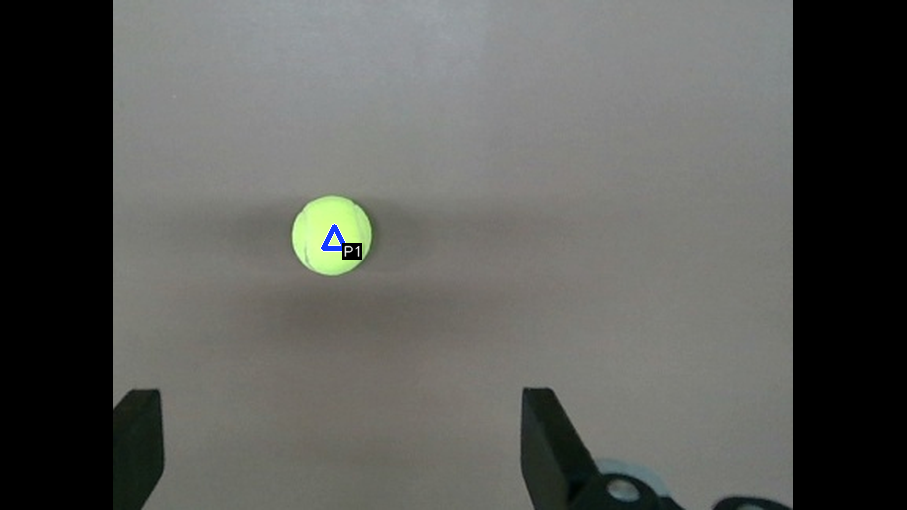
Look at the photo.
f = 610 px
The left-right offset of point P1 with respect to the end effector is three centimetres to the left.
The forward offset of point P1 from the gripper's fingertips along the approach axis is thirty-one centimetres.
